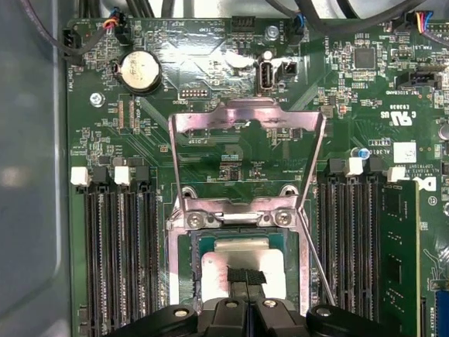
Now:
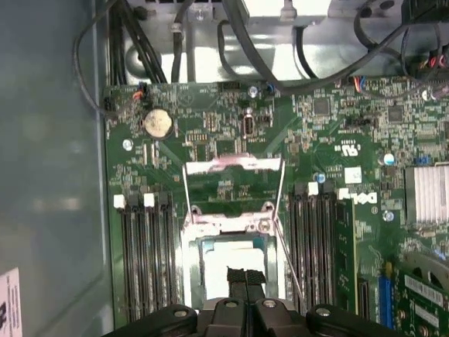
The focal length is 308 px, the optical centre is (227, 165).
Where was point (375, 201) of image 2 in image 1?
[433, 188]
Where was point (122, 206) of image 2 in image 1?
[84, 182]
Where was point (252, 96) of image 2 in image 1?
[271, 39]
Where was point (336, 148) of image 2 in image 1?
[383, 114]
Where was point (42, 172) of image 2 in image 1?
out of view
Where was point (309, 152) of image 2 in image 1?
[346, 118]
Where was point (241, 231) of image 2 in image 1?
[251, 223]
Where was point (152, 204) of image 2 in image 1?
[126, 182]
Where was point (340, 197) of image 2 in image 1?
[393, 179]
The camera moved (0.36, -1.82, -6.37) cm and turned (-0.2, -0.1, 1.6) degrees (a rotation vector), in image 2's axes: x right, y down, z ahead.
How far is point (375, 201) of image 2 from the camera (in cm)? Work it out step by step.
Same point in image 1: (433, 188)
Lens distortion: small
Corrected for the turn = (433, 188) rotated by (0.2, 0.1, -1.6) degrees = (434, 181)
Shift in x = 434 - 375 = 59 px
Pixels from centre = 434 - 227 = 207 px
Depth = (focal length * move right - pixels from centre * move ahead) / shift = (308 * 0.36 - 207 * (-6.37)) / 59 = (110.88 - (-1318.59)) / 59 = 1429.47 / 59 = 24.2 cm
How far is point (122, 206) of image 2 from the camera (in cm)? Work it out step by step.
Same point in image 1: (84, 182)
Lens distortion: small
Corrected for the turn = (84, 182) rotated by (0.2, 0.1, -1.6) degrees = (85, 185)
Shift in x = 85 - 122 = -37 px
Pixels from centre = 85 - 227 = -142 px
Depth = (focal length * move right - pixels from centre * move ahead) / shift = (308 * 0.36 - (-142) * (-6.37)) / (-37) = (110.88 - 904.54) / (-37) = -793.66 / (-37) = 21.5 cm
